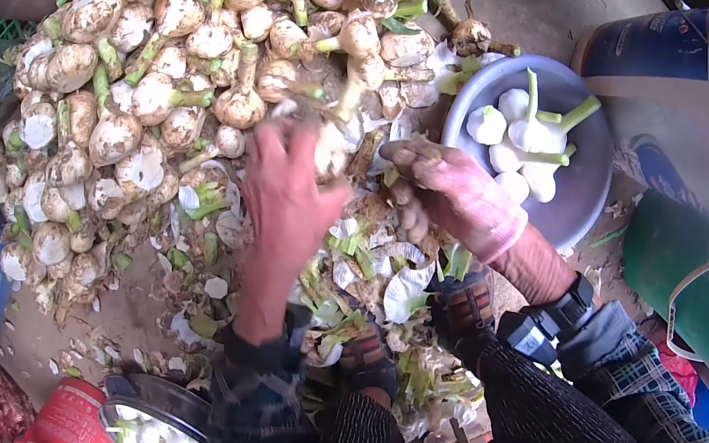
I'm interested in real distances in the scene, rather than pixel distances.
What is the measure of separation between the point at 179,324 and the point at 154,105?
30.7 centimetres

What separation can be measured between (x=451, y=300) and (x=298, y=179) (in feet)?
0.878

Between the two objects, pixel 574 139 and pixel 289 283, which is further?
pixel 574 139

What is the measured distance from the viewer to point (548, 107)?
0.330m

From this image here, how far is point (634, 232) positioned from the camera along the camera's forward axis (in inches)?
17.45

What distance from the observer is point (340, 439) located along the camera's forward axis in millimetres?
225

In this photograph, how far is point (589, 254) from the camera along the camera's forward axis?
45.8cm

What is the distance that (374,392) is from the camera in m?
0.365

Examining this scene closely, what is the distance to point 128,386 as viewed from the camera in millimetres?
385

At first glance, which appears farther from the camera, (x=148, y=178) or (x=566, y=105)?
(x=566, y=105)

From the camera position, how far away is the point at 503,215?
229 millimetres

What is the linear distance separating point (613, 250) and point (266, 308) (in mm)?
587

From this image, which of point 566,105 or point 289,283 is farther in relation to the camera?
point 566,105

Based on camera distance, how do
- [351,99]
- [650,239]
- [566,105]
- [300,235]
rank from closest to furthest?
[300,235] < [351,99] < [566,105] < [650,239]

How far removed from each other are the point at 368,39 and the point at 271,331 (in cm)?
26.9

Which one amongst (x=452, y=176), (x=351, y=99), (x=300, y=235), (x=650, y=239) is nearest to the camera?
(x=452, y=176)

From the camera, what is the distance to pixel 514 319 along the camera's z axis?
0.248 metres

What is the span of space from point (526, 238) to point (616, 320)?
4.94 inches

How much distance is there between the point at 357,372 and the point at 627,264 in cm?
53.6

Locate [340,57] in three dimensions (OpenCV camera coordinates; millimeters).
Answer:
(-18, -189, 345)

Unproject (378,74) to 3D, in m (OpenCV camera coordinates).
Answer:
(0.023, -0.153, 0.315)

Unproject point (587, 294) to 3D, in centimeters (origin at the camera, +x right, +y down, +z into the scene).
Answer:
(19.9, 5.7, 22.4)

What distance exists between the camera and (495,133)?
0.350m
